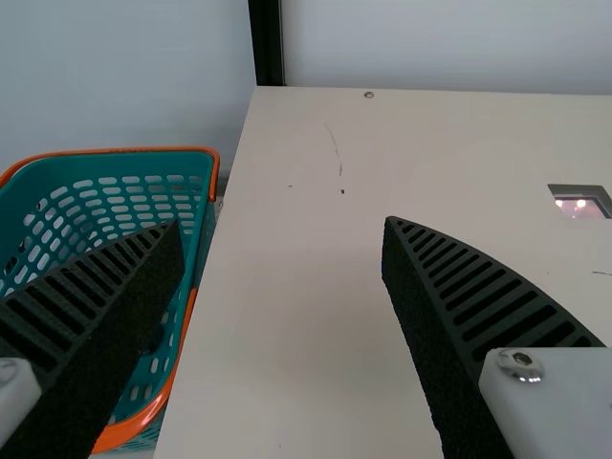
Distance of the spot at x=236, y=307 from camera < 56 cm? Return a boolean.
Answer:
true
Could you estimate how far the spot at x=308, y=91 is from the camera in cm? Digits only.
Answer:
52.6
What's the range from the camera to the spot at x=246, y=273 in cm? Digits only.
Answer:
33.4
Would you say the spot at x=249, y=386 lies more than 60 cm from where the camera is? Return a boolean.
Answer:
false
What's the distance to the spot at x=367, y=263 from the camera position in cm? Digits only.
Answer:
34.0
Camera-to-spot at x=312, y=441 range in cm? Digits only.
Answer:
24.9
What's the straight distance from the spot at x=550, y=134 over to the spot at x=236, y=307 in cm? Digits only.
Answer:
44.0
